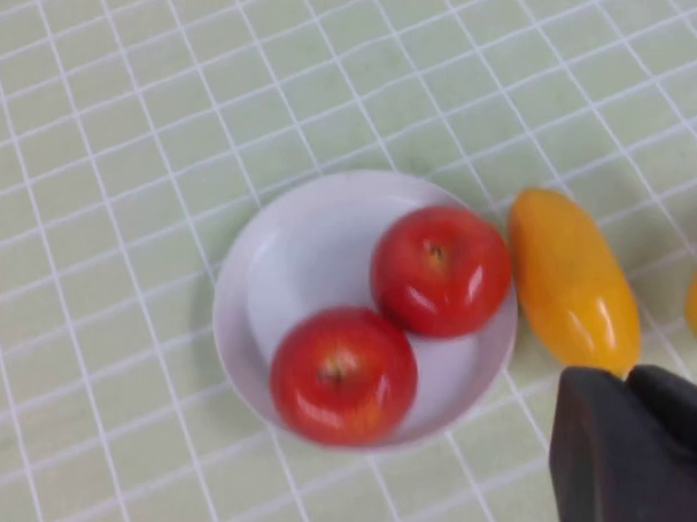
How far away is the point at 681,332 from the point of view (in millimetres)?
419

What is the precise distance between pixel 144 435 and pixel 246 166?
0.653ft

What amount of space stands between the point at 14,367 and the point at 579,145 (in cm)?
40.9

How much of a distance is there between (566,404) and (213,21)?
0.526m

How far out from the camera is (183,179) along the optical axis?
0.508 m

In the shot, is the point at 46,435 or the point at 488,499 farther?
the point at 46,435

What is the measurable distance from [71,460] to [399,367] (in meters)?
0.221

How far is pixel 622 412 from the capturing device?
0.307 ft

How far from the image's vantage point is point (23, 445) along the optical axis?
440mm

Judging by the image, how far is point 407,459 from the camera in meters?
0.408

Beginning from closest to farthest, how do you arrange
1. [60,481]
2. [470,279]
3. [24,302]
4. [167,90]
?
[470,279], [60,481], [24,302], [167,90]

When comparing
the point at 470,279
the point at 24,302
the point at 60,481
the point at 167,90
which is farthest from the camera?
the point at 167,90

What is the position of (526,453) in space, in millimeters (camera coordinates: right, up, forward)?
(103, -112, 401)

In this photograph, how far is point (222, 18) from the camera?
564 millimetres

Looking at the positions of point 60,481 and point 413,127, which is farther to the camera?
point 413,127

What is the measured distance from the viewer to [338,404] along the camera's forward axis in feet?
1.172

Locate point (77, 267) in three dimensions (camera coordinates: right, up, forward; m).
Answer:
(-0.190, -0.005, 0.488)

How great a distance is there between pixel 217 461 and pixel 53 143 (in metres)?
0.281

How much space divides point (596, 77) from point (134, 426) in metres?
0.394

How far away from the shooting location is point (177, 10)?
57.3 centimetres

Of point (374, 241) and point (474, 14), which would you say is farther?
point (474, 14)

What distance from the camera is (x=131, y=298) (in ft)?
1.554

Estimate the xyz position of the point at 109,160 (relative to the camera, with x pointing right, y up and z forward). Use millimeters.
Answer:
(-178, 75, 522)
